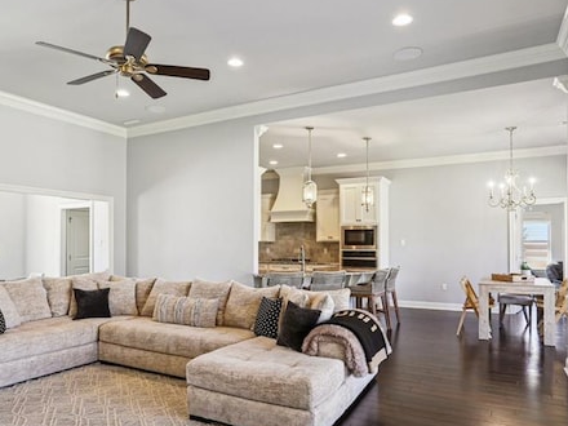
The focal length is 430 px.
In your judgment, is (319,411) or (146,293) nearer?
(319,411)

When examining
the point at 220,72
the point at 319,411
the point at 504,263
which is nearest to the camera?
the point at 319,411

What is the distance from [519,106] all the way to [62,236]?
819 cm

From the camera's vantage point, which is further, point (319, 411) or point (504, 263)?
point (504, 263)

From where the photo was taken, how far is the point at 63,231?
848cm

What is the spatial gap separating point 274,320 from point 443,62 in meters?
3.24

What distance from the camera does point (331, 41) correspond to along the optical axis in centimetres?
418

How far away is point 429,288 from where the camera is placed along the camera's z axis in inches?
341

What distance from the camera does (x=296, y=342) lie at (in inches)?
134

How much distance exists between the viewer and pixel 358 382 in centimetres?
344

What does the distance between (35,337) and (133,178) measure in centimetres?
374

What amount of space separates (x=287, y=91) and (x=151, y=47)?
186 centimetres

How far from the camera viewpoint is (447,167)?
8675 millimetres

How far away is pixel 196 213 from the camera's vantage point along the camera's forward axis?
257 inches

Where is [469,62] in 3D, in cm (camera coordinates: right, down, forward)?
(194, -157, 465)

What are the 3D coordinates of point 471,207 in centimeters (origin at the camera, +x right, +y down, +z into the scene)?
(363, -10, 843)

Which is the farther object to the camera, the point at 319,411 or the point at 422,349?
the point at 422,349

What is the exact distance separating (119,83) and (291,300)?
336 cm

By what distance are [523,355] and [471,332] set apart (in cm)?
131

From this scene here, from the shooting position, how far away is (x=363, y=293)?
6175mm

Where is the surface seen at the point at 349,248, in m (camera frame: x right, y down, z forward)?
(1.35, 0.75, 8.90)

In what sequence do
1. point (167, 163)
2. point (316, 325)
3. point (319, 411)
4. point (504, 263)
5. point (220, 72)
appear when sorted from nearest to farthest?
point (319, 411)
point (316, 325)
point (220, 72)
point (167, 163)
point (504, 263)

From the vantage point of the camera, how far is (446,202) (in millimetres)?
8659
